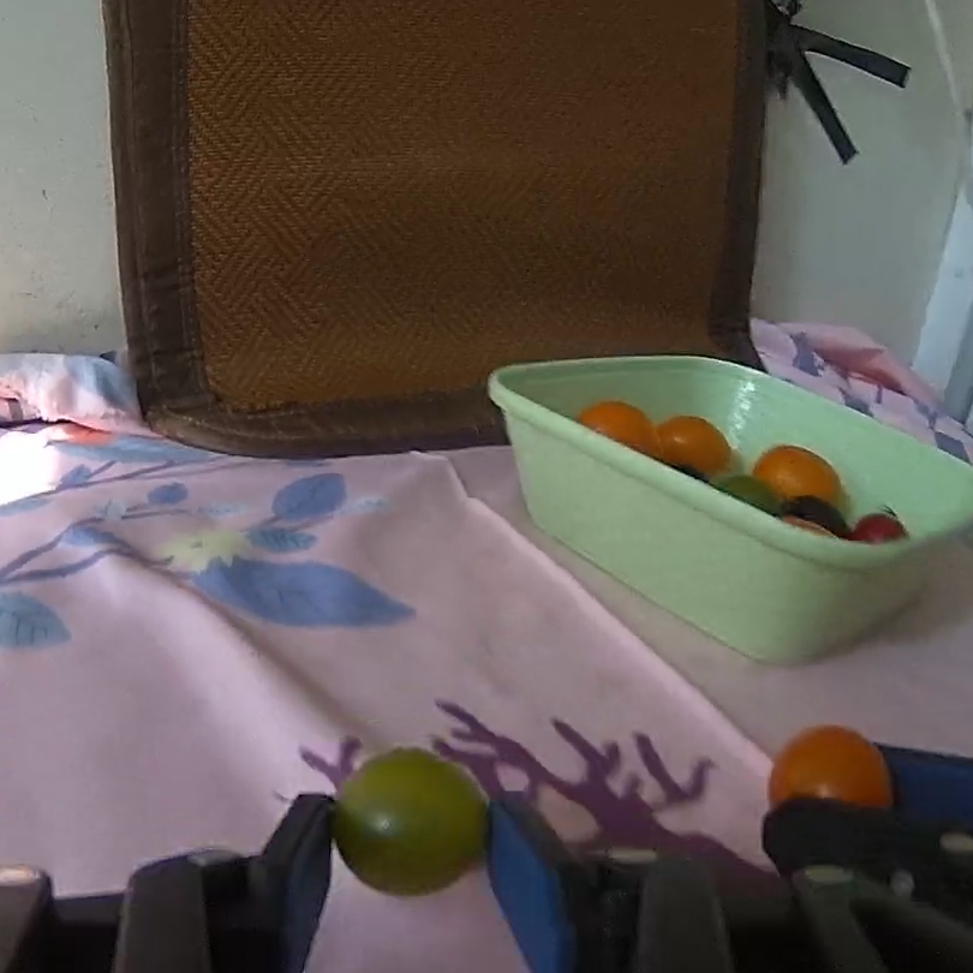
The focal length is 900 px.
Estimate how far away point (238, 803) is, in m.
0.197
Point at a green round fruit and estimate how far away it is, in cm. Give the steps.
Pixel: (411, 813)
Edges: (333, 822), (485, 822)
Span in pixels = 485 - 333 = 152 px
True span ~ 2.5 cm
Distance from the camera = focal length * true span / span in pixels = 900 * 2.5 / 152 = 14.8 cm
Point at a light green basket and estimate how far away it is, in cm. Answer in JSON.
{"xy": [764, 586], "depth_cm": 25.2}
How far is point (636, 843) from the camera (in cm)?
20.0
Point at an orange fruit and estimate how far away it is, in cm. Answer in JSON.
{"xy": [831, 759], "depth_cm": 17.7}
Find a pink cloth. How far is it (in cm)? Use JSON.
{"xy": [84, 645], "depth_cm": 23.7}
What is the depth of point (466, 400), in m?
0.433
